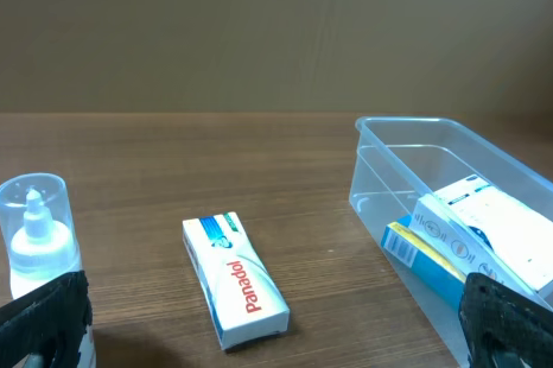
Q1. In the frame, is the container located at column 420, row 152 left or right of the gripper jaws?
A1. right

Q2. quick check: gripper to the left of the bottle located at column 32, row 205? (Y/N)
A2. N.

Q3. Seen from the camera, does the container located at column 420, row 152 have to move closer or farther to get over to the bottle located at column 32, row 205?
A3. closer

